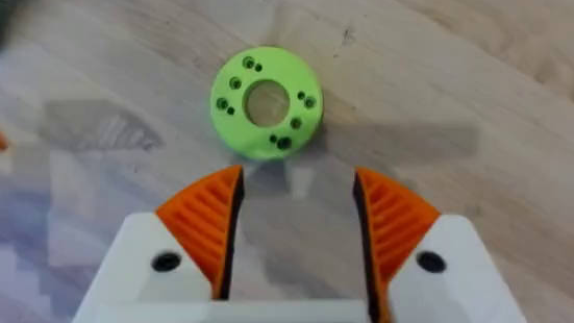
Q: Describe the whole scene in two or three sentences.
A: A lime-green ring with a large central hole and several smaller holes around it lies on a pale wood-look surface. Two orange, ridged gripper fingers on white mounts reach in from the bottom edge, one on each side. Soft shadows and reflections fall across the surface.
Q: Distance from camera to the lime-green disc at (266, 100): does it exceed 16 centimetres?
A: yep
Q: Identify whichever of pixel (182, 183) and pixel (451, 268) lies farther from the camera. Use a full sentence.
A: Given pixel (182, 183) and pixel (451, 268), the farther one from the lens is pixel (182, 183).
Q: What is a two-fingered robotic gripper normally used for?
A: Grasping and holding objects
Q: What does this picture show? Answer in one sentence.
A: A gripper with two orange fingers is open near a round green part with holes in it, which rests on a light wood-look surface.
